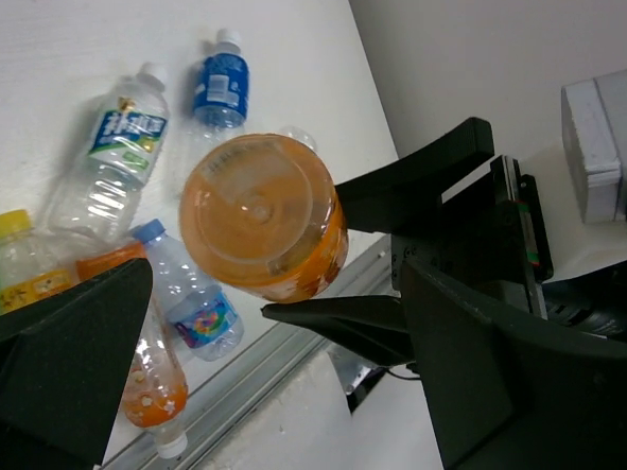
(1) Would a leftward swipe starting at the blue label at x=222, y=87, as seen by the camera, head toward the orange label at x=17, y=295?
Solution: yes
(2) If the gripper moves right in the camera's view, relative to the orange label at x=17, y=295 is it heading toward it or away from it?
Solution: away from it
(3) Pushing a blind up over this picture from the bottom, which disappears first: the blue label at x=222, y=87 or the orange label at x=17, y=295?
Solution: the orange label
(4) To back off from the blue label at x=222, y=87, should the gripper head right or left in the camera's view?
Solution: right
